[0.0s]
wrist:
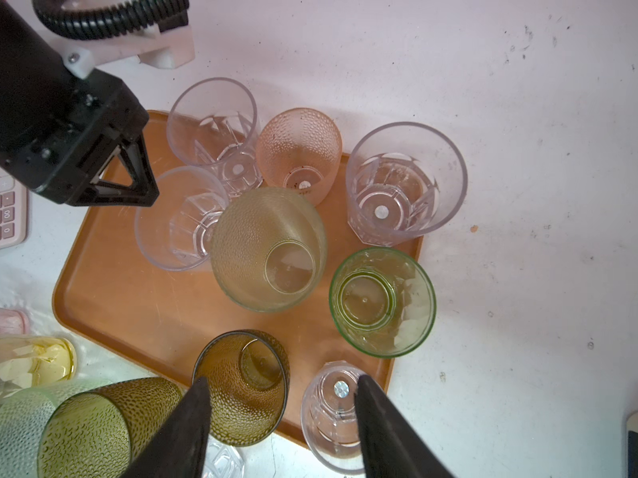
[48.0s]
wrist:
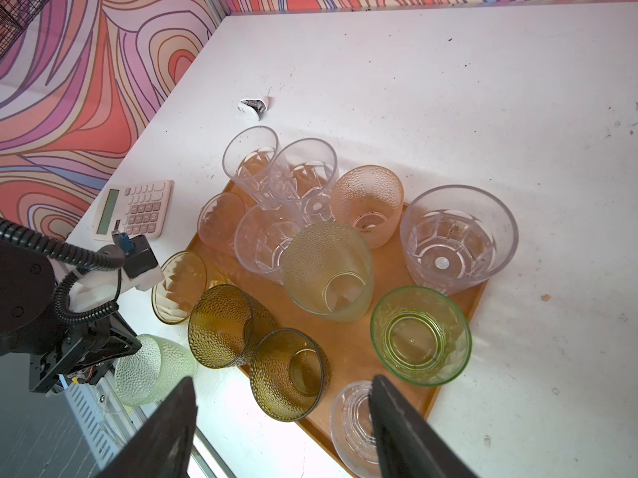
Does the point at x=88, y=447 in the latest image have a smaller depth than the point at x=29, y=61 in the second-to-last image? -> No
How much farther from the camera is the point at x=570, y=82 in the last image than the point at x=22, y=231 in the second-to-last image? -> 79 mm
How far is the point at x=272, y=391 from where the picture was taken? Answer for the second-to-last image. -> Roughly 251 mm
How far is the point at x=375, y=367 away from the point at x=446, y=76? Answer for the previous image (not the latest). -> Roughly 307 mm
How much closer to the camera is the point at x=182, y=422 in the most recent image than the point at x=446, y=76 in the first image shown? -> 254 mm
